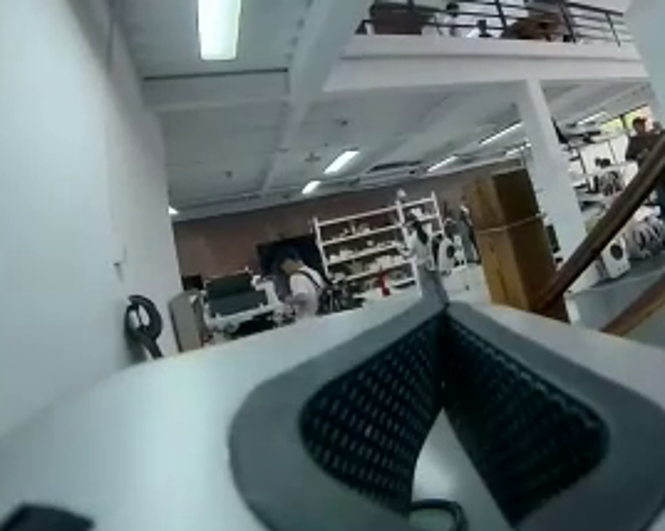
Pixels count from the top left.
Estimate how far the spot at (604, 289) lies from the spot at (574, 6) in the physical scene. Answer in m. Use a full sentence.
The distance separating the spot at (574, 6) and the spot at (604, 289) is roughly 4.13 m.
I'm trying to tell which is farther from the camera, the spot at (403, 11) or the spot at (331, 251). Use a full sentence.
Measured from the camera, the farther of the spot at (403, 11) and the spot at (331, 251) is the spot at (331, 251).
does the spot at (120, 316) exceed 1.1 m in distance from the camera
(yes/no)
yes
I need to know if the spot at (492, 259) is closer than 2 m to the camera. (yes/no)
yes
Estimate depth: the spot at (594, 70). Answer in m. Use a full sentence.
As far as I can tell, the spot at (594, 70) is 3.49 m from the camera.
What's the depth to the spot at (604, 289) (m)? Use a full sentence.
Seen from the camera, the spot at (604, 289) lies at a depth of 3.13 m.
